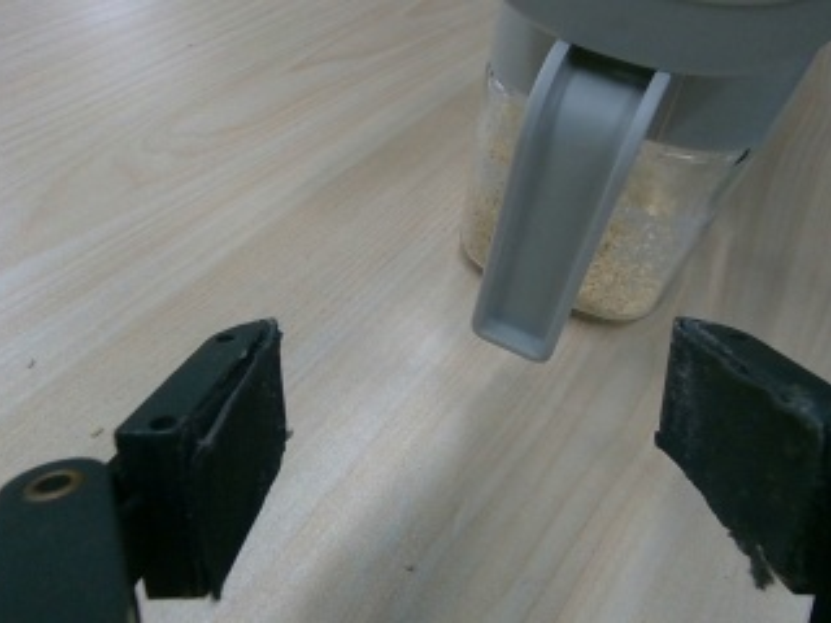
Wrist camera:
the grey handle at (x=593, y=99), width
about 0.021 m

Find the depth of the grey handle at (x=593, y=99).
about 0.106 m

